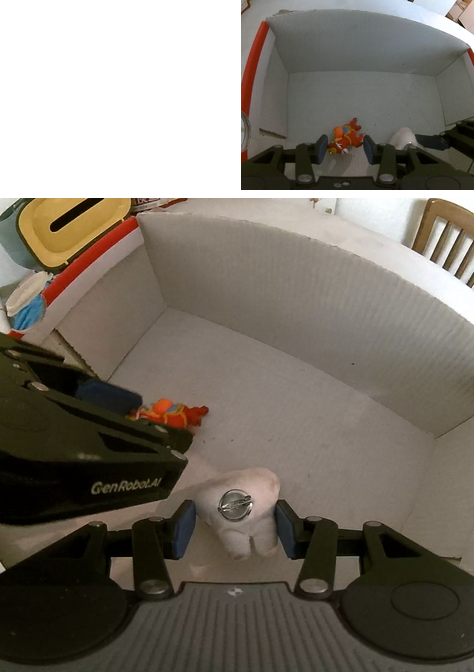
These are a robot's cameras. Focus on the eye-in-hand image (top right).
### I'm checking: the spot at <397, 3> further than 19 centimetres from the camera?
yes

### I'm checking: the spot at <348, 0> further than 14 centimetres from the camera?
yes

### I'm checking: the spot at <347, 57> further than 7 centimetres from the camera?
yes

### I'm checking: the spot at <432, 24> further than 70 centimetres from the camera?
no

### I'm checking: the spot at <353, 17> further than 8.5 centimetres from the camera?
yes

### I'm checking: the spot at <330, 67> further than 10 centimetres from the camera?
yes

